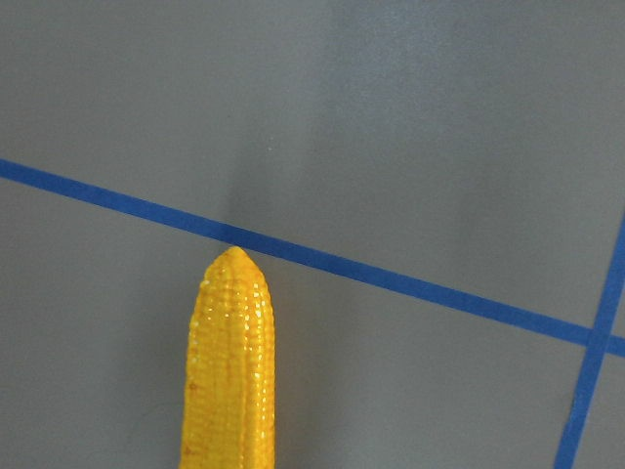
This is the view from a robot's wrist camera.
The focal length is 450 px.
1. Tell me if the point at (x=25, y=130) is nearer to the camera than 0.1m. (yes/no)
No
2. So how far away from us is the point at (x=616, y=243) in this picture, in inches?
Relative to the camera, the point at (x=616, y=243) sits at a depth of 9.5in.
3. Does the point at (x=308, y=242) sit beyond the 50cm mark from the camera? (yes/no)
No
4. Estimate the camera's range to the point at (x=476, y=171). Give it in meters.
The estimated depth of the point at (x=476, y=171) from the camera is 0.245m.
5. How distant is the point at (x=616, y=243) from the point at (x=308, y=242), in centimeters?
Taking depth into account, the point at (x=308, y=242) and the point at (x=616, y=243) are 16.6cm apart.
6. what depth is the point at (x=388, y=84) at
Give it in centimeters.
The point at (x=388, y=84) appears at a camera distance of 24.6cm.
